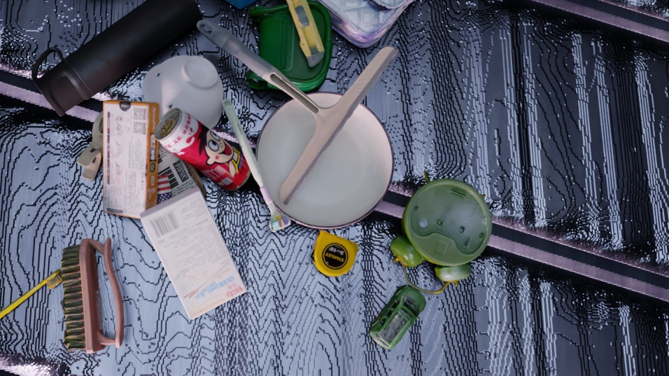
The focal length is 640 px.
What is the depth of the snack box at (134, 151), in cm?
84.8
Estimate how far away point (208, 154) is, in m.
0.820
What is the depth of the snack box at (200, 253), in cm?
83.8
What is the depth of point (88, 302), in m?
0.802
